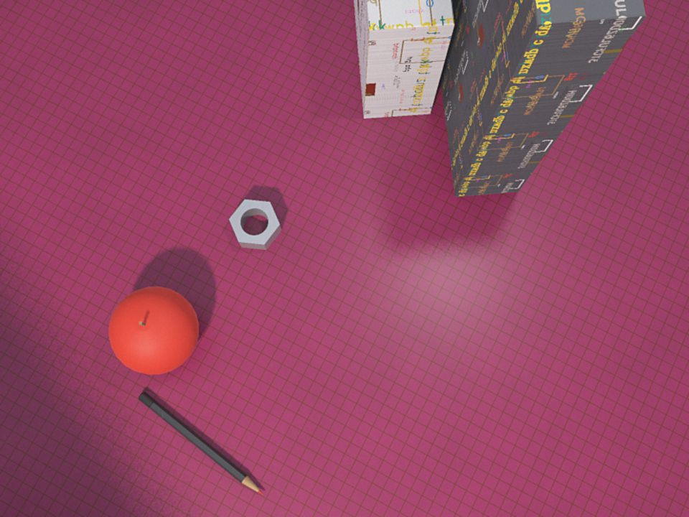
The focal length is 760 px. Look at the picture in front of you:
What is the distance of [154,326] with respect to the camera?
59.3 centimetres

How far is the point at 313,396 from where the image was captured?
0.646 metres

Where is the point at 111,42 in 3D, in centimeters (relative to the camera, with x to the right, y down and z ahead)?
(-22.0, -20.4, 71.9)

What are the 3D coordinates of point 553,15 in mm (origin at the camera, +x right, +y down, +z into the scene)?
(109, -126, 394)

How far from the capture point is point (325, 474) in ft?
2.073

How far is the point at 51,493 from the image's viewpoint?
629 mm

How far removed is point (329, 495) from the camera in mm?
628

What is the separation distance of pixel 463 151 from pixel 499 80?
0.472 ft

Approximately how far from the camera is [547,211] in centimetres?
68.2

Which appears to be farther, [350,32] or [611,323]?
[350,32]

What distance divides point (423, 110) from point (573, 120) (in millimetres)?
139

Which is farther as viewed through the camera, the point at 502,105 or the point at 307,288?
the point at 307,288

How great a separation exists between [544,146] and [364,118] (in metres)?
0.188

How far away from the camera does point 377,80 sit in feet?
2.053

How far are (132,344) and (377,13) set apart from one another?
1.023 feet

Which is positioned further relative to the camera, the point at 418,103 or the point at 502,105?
the point at 418,103

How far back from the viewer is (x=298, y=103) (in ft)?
2.314
